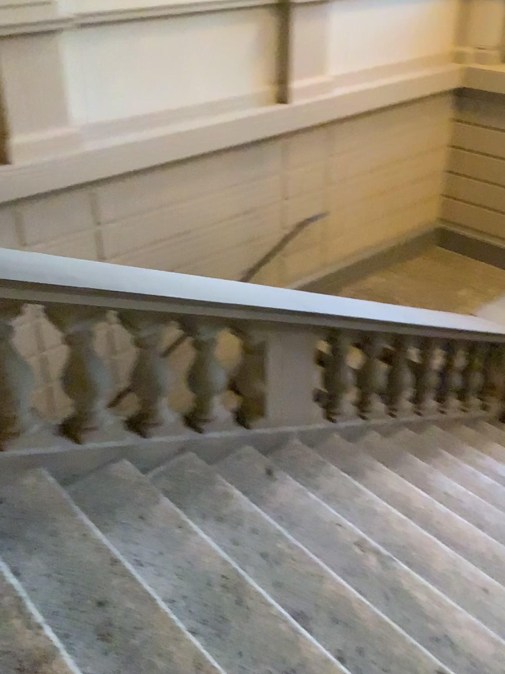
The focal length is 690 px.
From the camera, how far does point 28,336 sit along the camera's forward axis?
231 centimetres

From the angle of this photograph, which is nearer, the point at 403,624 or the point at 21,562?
the point at 21,562

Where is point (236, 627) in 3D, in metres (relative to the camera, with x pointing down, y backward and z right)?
(0.90, -2.19, -0.05)

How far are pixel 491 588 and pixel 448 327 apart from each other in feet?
4.74

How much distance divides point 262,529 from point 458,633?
0.79 m

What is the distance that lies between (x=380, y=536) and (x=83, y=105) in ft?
11.3

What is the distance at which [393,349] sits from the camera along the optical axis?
407 centimetres

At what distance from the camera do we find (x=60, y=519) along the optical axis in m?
2.34

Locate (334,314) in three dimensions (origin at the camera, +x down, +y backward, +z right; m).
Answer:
(-0.11, -3.27, 0.39)

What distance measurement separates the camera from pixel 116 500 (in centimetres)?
264

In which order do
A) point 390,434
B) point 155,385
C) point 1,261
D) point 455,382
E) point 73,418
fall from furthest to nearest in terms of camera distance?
point 455,382
point 390,434
point 155,385
point 73,418
point 1,261

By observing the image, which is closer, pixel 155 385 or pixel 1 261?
pixel 1 261

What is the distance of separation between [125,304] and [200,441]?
904mm

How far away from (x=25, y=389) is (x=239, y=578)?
38.7 inches

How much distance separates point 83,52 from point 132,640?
12.9ft

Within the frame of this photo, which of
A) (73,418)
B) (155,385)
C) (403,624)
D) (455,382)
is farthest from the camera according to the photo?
(455,382)

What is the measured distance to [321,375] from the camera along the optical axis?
3.85m

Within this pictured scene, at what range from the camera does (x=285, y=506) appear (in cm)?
308

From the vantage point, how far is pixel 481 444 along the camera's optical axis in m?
4.67

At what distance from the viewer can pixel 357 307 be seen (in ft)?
11.3

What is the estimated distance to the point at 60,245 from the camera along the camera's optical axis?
4844mm

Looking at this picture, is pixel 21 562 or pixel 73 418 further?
pixel 73 418

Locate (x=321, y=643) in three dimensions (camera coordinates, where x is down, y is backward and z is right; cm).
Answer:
(100, -231, 23)
